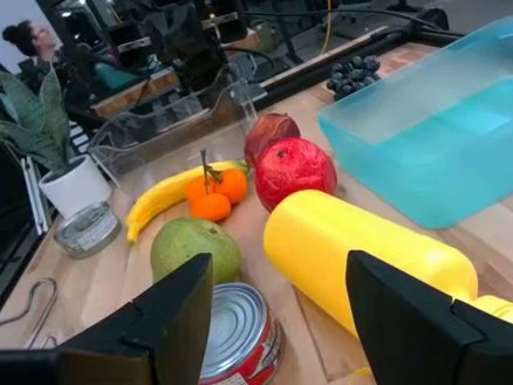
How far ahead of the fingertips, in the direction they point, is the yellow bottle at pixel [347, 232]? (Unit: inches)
4.8 inches

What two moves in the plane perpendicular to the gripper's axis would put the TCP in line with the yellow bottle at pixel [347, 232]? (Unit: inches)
right 1.9 inches; down 1.6 inches

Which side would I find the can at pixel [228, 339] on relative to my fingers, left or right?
left

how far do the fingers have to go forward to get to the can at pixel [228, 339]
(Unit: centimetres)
11.2 centimetres

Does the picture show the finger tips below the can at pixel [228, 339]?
no

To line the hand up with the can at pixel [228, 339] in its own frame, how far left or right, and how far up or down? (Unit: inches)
left 1.0 inches; down 4.5 inches

